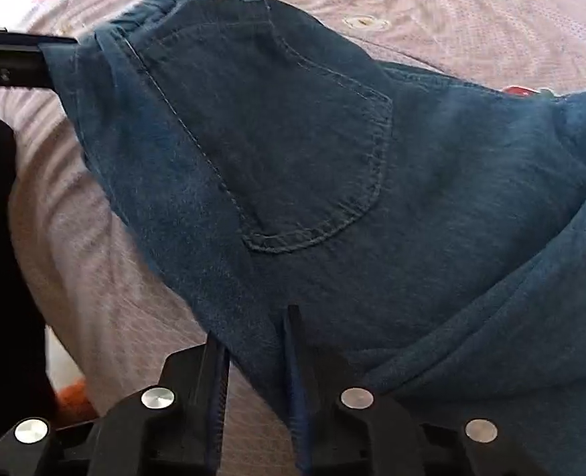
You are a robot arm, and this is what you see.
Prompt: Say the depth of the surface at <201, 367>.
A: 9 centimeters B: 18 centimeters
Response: A

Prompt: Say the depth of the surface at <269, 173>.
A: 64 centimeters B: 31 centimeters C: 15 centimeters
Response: C

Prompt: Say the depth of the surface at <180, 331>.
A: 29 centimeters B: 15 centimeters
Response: B

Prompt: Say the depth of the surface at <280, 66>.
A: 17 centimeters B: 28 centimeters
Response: A

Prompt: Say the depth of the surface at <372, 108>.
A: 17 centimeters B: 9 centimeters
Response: A

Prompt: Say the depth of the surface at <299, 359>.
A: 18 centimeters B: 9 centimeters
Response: B

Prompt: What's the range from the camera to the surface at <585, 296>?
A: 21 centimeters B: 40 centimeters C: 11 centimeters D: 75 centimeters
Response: C

